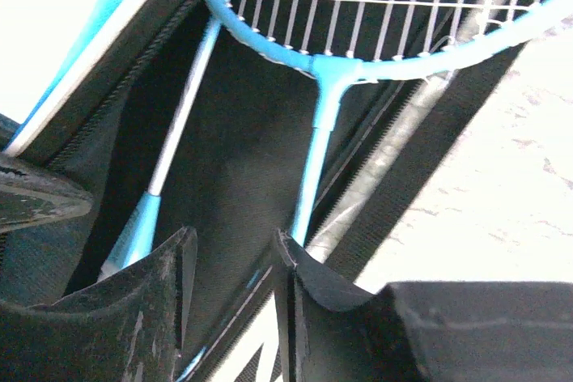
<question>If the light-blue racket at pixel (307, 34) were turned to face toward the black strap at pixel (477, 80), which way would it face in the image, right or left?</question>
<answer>right</answer>
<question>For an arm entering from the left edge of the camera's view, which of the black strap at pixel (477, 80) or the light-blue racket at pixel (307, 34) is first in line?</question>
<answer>the light-blue racket</answer>
